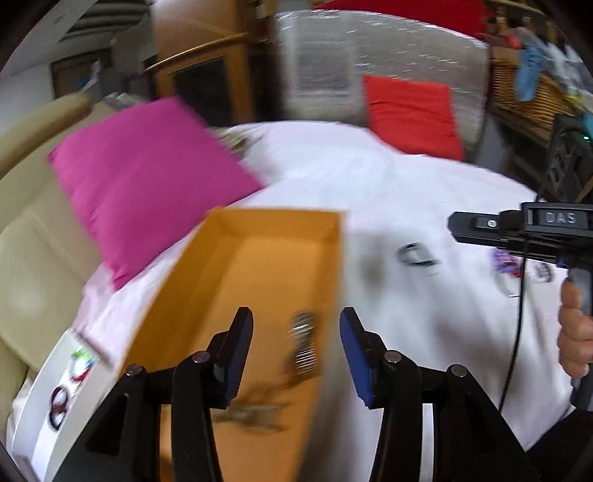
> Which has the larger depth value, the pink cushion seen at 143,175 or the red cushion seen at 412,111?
the red cushion
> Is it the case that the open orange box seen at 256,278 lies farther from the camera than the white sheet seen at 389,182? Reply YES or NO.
NO
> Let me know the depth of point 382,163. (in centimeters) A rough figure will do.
56 centimeters
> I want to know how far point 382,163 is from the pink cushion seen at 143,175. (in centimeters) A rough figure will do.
55 centimeters
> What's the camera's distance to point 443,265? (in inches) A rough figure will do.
12 inches
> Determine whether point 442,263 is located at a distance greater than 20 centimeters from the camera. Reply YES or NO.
YES
